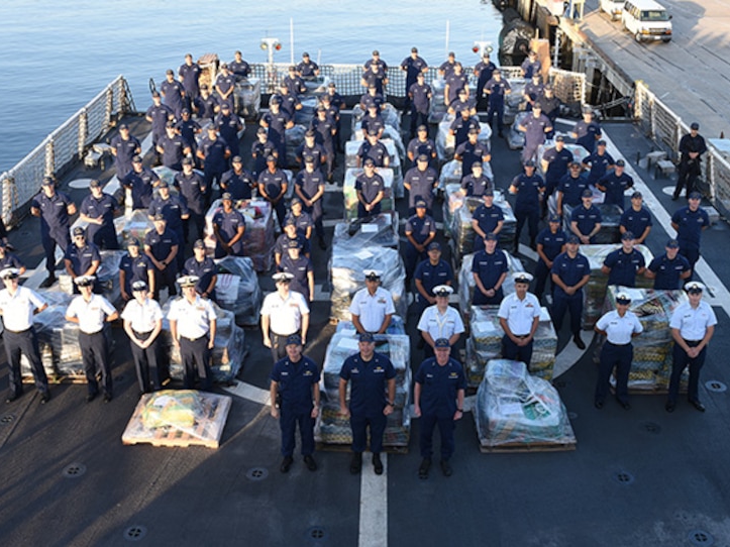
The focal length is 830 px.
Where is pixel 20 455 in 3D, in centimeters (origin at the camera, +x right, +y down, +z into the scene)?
(-405, 214, 987)

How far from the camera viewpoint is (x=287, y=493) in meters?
9.22

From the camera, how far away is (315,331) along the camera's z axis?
12690mm

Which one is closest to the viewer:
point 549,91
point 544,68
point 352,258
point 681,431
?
point 681,431

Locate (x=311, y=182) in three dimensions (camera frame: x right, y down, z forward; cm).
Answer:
(-95, -162, 1480)

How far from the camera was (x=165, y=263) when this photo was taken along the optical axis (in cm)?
1285

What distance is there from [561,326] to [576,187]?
3.19 metres

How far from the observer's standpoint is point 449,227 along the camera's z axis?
15222 millimetres

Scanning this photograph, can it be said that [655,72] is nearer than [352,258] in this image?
No

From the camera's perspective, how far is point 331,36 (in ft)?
177

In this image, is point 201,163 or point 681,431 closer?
point 681,431

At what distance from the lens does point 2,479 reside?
9475mm

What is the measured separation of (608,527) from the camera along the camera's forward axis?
868 cm

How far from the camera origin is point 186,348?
34.4 feet

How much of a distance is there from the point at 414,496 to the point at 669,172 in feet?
40.2

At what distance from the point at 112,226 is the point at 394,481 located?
22.9ft

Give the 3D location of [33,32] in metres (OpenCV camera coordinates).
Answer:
(-22.75, -16.55, 57.66)

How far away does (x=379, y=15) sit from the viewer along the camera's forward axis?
2512 inches

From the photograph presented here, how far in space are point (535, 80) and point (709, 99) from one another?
1174 centimetres

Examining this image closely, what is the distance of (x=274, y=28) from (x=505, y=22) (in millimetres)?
16437

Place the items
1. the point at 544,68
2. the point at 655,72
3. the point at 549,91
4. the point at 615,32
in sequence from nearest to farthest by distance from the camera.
1. the point at 549,91
2. the point at 544,68
3. the point at 655,72
4. the point at 615,32

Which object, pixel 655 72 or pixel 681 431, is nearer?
pixel 681 431

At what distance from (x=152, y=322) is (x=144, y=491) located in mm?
2208
